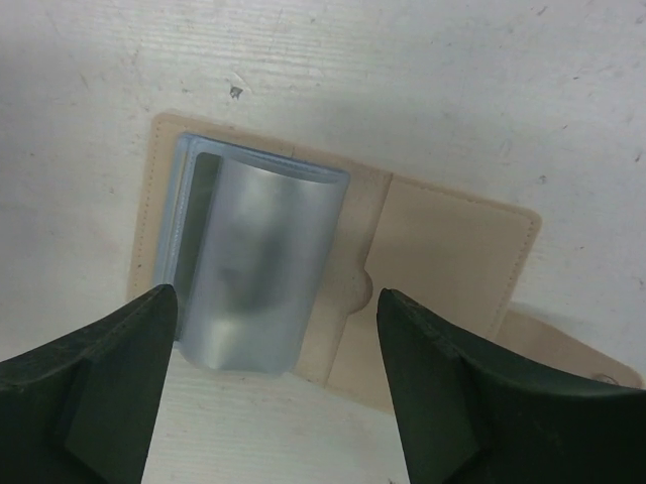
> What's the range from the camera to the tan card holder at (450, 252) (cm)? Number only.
19.9
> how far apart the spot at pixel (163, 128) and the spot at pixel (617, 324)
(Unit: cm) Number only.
22.2
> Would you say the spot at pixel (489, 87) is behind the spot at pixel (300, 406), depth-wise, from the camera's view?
no
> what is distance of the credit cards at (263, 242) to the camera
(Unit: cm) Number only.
18.9
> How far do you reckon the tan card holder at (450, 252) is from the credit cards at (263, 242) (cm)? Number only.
8.2
